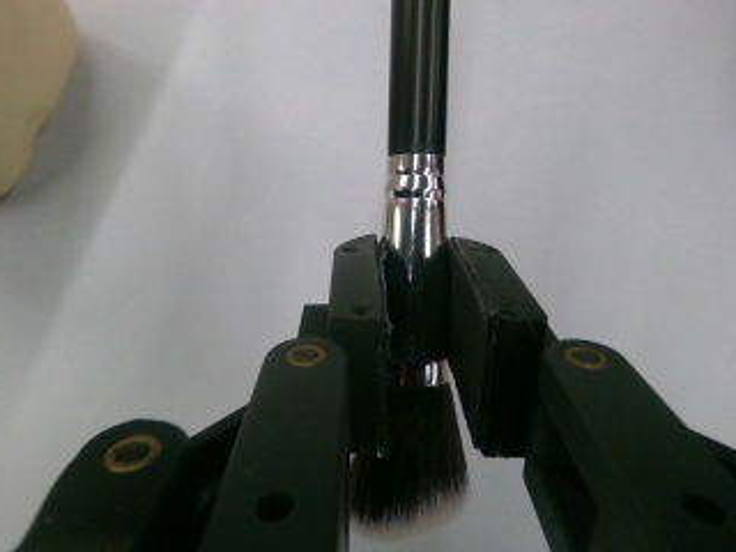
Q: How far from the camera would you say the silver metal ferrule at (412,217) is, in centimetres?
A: 9.2
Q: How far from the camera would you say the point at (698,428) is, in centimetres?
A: 19.3
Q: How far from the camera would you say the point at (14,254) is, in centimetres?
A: 16.8
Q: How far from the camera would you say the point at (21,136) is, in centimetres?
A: 15.4
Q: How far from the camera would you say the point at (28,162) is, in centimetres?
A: 17.4
